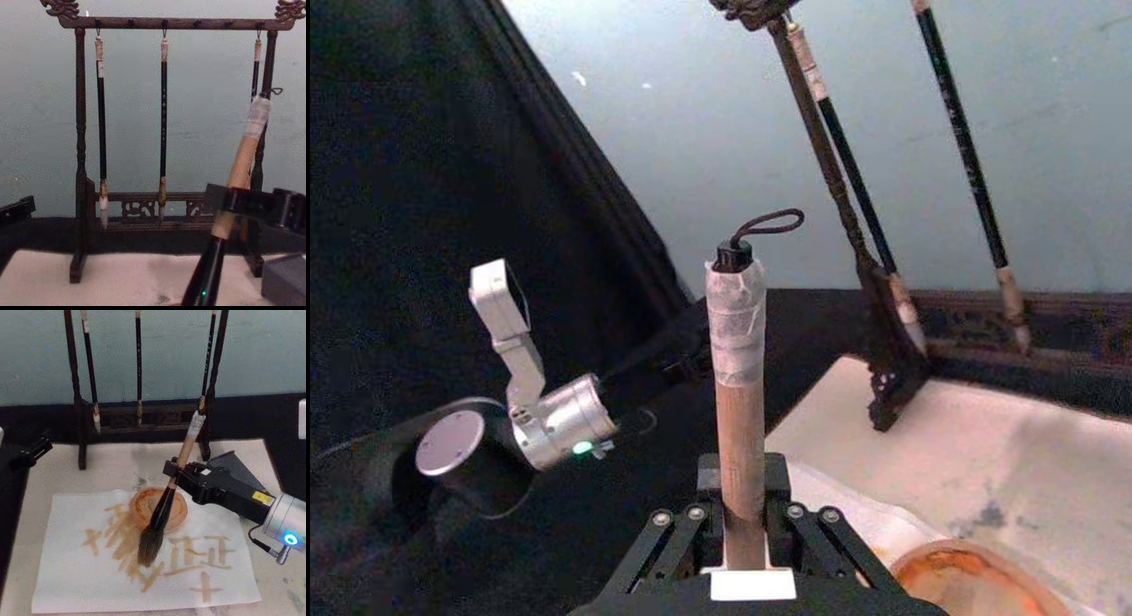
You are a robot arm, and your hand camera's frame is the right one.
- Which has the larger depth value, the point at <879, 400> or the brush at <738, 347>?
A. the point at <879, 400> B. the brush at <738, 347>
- A
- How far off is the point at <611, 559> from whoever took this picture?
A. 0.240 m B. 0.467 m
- B
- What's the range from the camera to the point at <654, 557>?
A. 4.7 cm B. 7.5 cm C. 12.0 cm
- C
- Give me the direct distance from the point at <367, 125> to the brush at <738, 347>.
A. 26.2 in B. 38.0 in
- B
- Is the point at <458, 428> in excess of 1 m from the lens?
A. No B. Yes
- A
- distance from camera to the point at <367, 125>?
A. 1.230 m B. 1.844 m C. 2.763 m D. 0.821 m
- D
